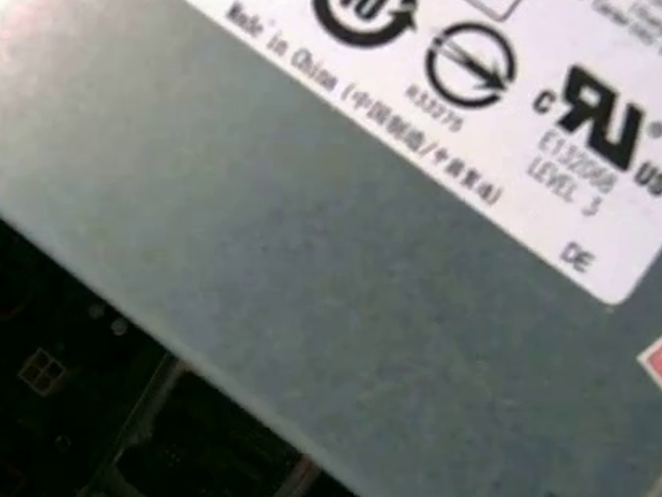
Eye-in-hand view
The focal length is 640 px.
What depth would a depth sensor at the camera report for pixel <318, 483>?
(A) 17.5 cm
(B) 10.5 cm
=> (A)
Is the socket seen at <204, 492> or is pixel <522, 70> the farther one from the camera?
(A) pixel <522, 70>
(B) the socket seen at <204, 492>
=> (B)
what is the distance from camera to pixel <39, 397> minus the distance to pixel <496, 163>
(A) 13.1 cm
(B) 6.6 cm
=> (A)
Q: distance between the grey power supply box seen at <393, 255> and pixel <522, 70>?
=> 1.5 cm
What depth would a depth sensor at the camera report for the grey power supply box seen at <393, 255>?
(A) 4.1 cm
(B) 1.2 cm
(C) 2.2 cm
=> (A)
